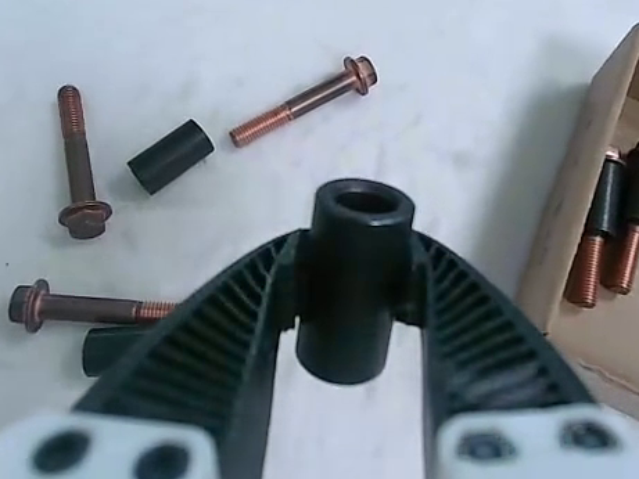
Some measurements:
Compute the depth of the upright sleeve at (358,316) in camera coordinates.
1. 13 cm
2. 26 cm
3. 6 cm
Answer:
1. 13 cm
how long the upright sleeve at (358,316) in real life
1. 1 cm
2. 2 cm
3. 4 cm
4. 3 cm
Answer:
3. 4 cm
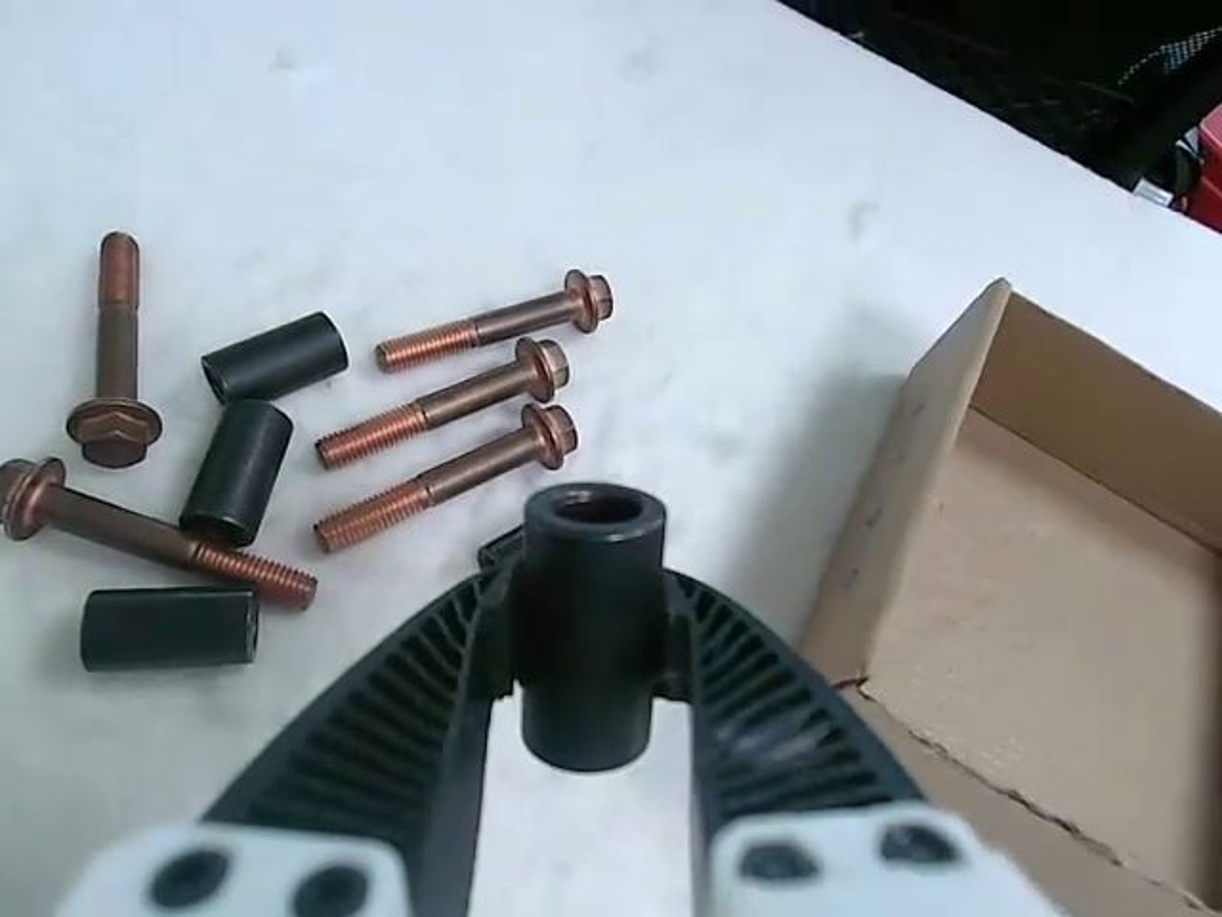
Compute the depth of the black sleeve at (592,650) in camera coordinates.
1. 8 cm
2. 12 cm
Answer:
2. 12 cm
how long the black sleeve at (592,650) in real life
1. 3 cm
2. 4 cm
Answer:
2. 4 cm
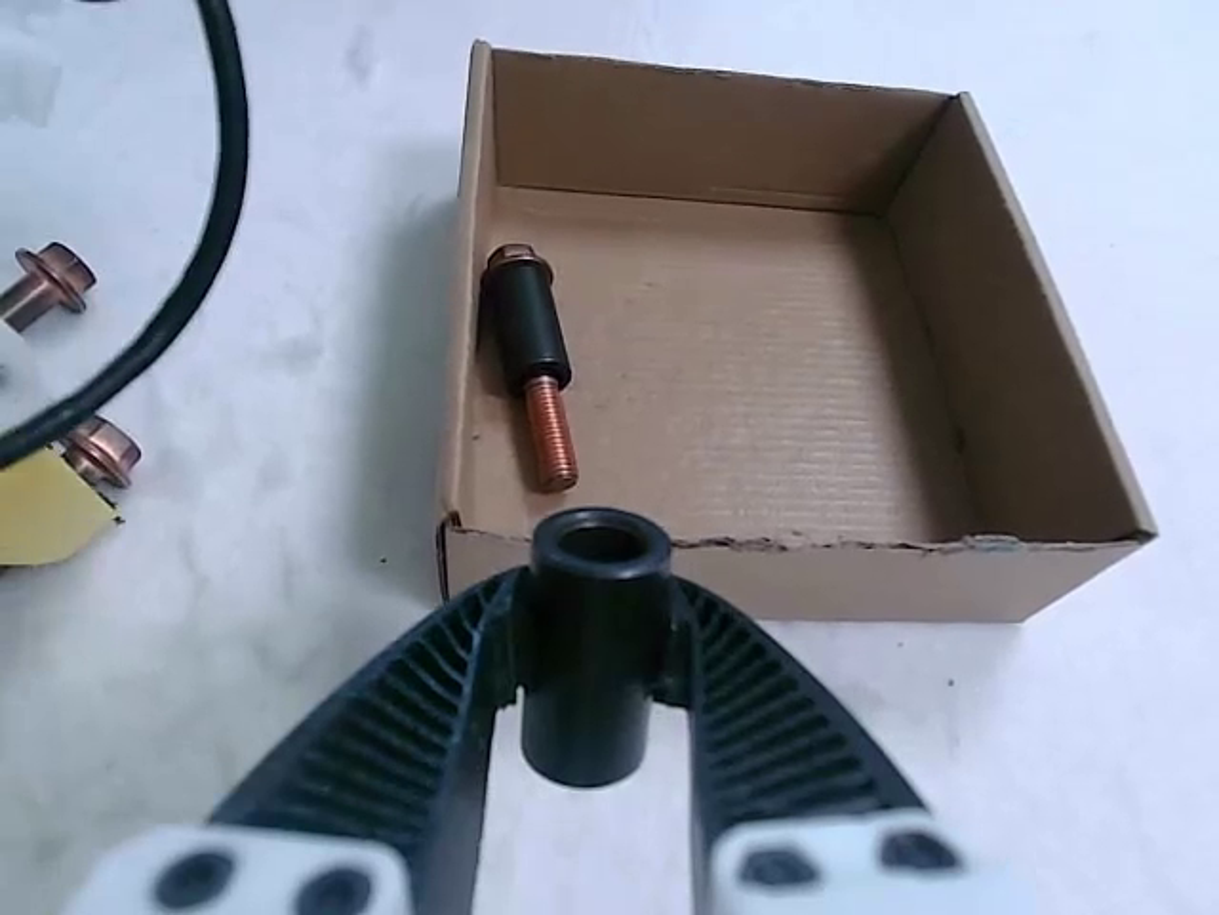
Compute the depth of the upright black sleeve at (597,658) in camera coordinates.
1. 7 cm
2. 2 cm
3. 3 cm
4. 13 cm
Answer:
4. 13 cm
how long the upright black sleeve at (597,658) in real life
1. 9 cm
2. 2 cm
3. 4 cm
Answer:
3. 4 cm
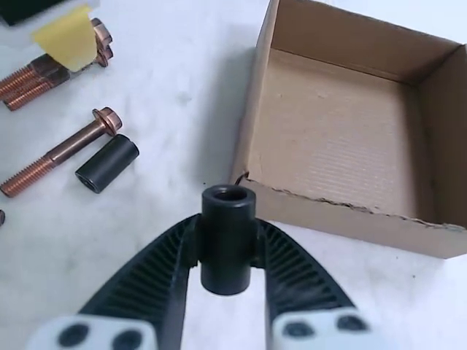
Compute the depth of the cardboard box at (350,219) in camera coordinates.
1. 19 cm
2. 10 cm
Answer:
1. 19 cm
